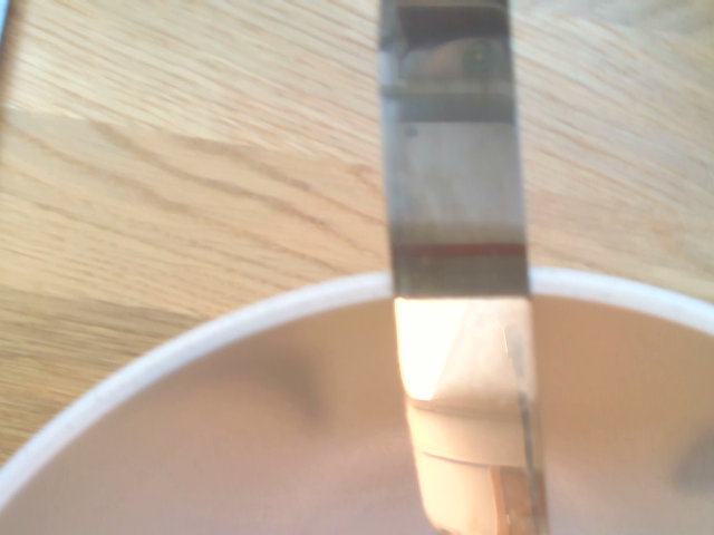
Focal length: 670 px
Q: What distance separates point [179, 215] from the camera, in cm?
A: 18.4
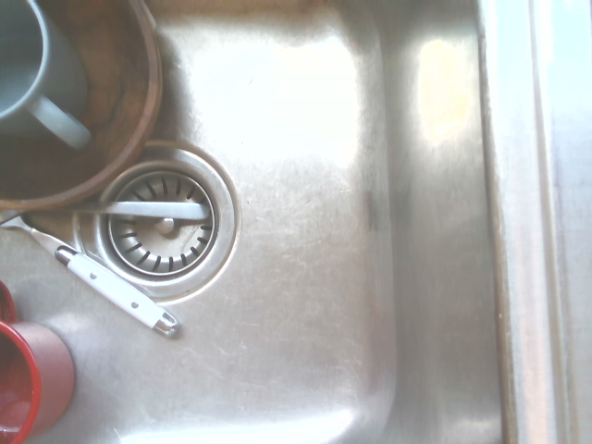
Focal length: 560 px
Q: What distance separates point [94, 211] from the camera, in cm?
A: 40.2
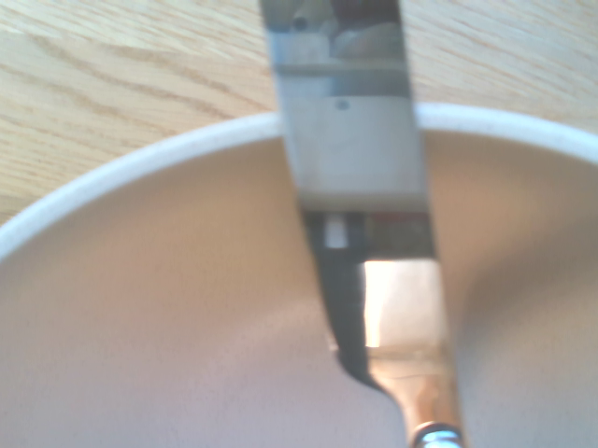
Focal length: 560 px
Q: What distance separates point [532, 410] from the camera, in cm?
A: 15.7
